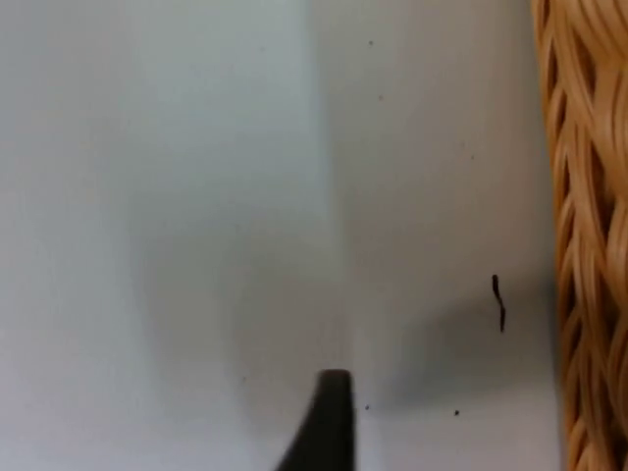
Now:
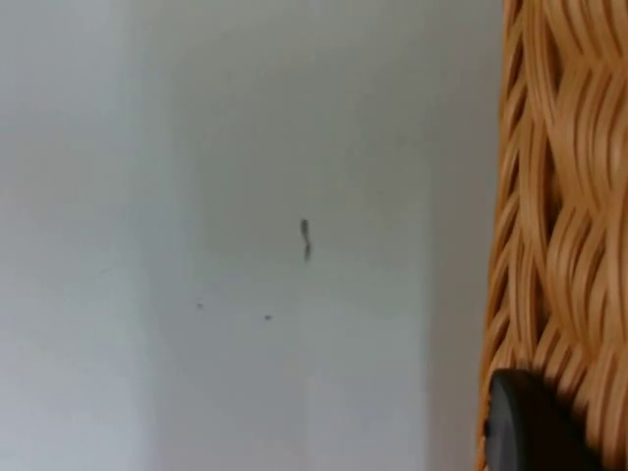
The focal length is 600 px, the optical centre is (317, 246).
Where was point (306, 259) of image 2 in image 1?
[501, 327]
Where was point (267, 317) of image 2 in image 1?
[453, 408]
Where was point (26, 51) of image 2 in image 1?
[119, 98]
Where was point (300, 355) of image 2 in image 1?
[501, 454]
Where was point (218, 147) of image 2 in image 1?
[376, 193]
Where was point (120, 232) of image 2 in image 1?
[260, 321]
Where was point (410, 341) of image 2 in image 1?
out of view
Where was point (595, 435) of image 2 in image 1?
on the gripper
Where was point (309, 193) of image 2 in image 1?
[501, 238]
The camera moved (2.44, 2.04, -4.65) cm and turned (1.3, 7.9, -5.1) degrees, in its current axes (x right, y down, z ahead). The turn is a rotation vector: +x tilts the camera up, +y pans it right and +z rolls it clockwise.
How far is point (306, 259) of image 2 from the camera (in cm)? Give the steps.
In image 1: (501, 327)
Lens distortion: small
Corrected for the turn = (501, 327) rotated by (-1.3, -7.9, 5.1) degrees = (406, 350)
Disparity in x = 406 − 306 = 100 px
Pixels from centre = 406 − 317 = 89 px
Depth = (focal length × move right − pixels from centre × move ahead) ÷ disparity = (600 × 2.44 − 89 × (-4.65)) ÷ 100 = (1464 − (-413.85)) ÷ 100 = 1877.85 ÷ 100 = 18.8 cm
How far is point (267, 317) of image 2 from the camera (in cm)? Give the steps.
In image 1: (453, 408)
Lens distortion: small
Corrected for the turn = (453, 408) rotated by (-1.3, -7.9, 5.1) degrees = (354, 427)
Disparity in y = 427 − 317 = 110 px
Pixels from centre = 427 − 246 = 181 px
Depth = (focal length × move down − pixels from centre × move ahead) ÷ disparity = (600 × 2.04 − 181 × (-4.65)) ÷ 110 = (1224 − (-841.65)) ÷ 110 = 2065.65 ÷ 110 = 18.8 cm
